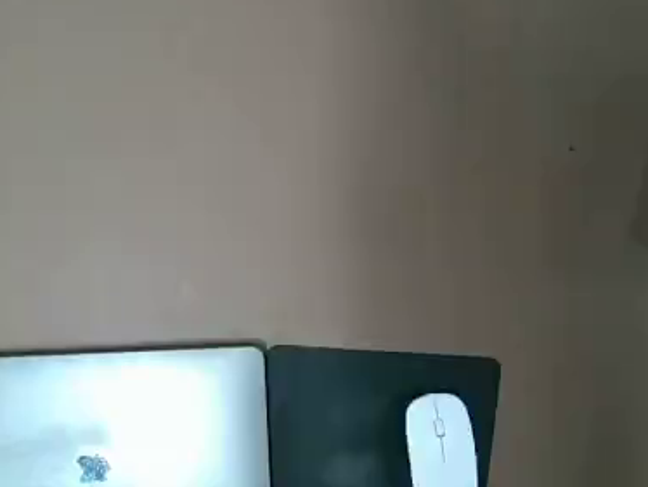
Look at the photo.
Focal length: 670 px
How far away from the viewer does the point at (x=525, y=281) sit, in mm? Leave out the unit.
594
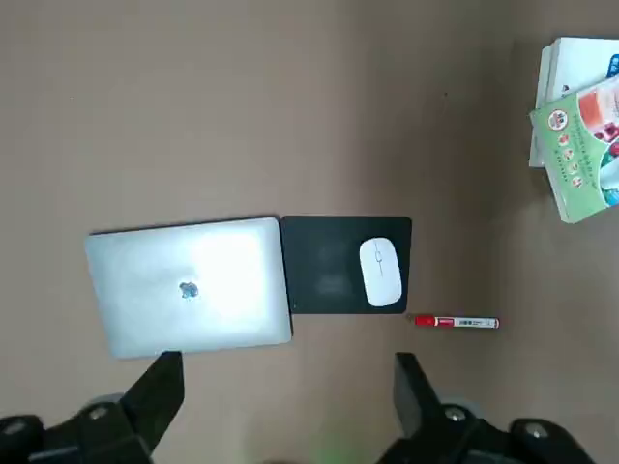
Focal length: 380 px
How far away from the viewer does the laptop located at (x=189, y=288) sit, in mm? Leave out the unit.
597
